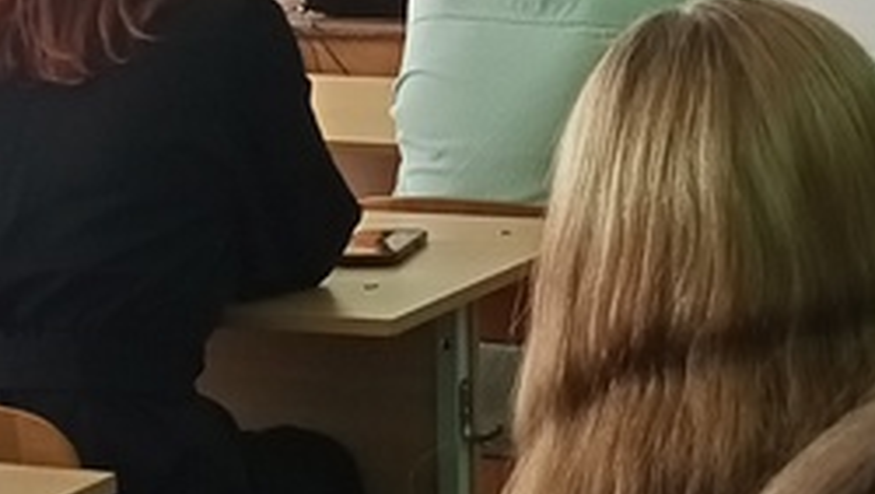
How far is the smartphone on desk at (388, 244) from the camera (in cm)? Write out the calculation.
Edge pixels: (345, 246), (424, 246)
Physical span ≈ 8.9 cm
Apparent span = 424 − 345 = 79 px
Focal length ≈ 2680 px
Distance = focal length × physical span / apparent span = 2680 × 8.9 / 79 = 301.9 cm
